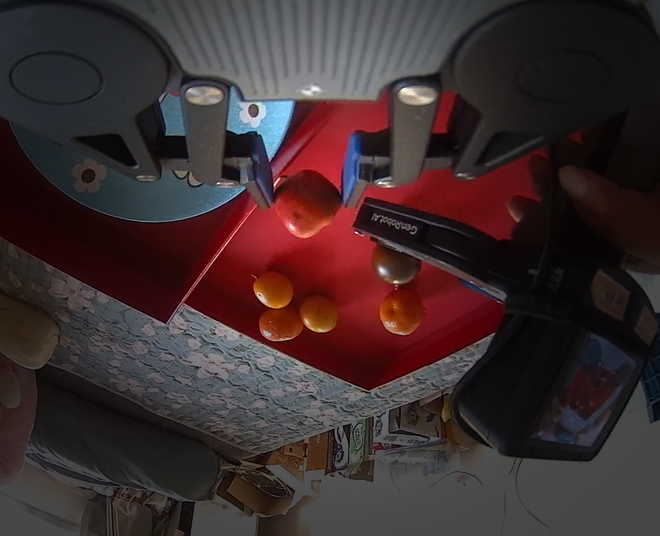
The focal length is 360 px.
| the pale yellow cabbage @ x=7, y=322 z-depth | 340 mm |
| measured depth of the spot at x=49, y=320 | 395 mm |
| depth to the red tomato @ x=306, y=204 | 139 mm |
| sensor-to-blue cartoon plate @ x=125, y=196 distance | 231 mm |
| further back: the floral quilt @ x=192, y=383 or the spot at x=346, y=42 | the floral quilt @ x=192, y=383 |
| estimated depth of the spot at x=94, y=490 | 1507 mm |
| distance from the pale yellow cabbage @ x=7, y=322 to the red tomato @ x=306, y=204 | 477 mm |
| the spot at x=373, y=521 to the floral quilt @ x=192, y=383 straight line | 1390 mm |
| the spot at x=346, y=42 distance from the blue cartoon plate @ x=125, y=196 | 238 mm |
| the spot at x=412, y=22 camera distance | 42 mm |
